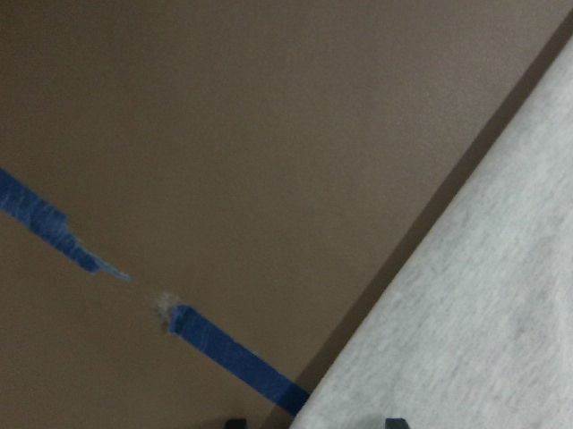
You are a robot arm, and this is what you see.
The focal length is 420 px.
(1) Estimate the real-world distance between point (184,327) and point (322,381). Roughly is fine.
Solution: 6 cm
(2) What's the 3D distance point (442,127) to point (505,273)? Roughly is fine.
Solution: 7 cm
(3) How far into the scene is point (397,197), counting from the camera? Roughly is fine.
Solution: 16 cm
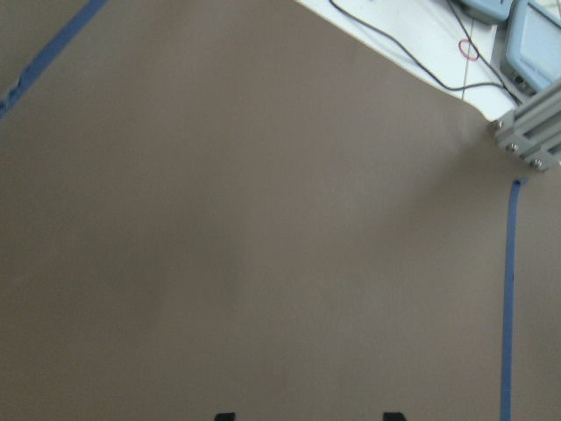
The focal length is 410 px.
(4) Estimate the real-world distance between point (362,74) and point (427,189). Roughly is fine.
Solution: 12 cm
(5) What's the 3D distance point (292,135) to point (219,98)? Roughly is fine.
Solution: 6 cm
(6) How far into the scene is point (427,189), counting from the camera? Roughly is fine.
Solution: 36 cm
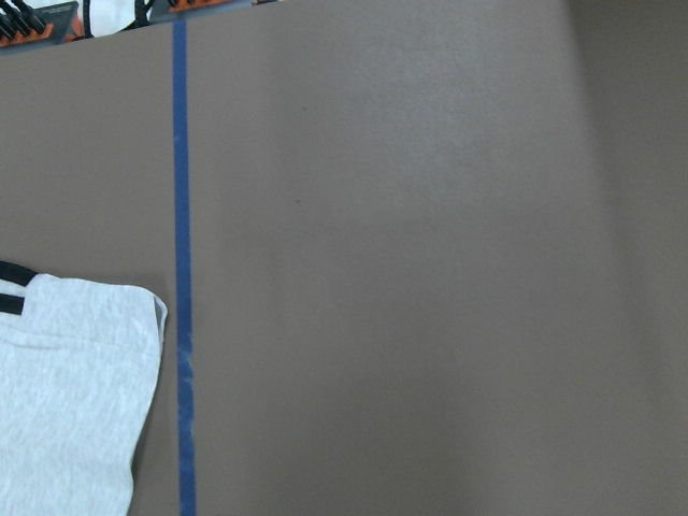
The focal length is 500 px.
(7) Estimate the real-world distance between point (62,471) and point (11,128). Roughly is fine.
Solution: 24 cm
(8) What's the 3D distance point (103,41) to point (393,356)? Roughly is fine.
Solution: 30 cm
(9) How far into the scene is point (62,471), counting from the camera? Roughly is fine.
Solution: 30 cm
